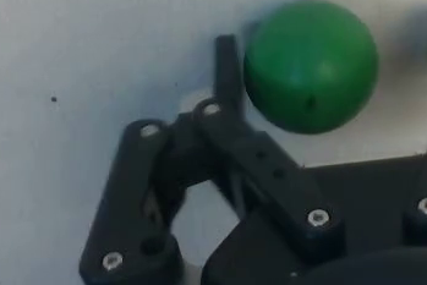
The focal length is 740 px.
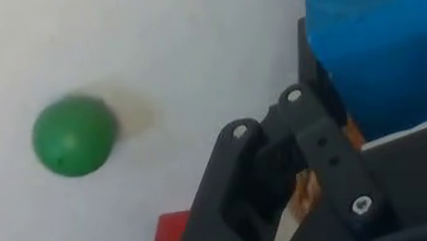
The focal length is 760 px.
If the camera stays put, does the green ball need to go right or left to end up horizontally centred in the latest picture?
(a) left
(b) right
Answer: (b)
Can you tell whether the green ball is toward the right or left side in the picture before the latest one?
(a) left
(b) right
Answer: (b)
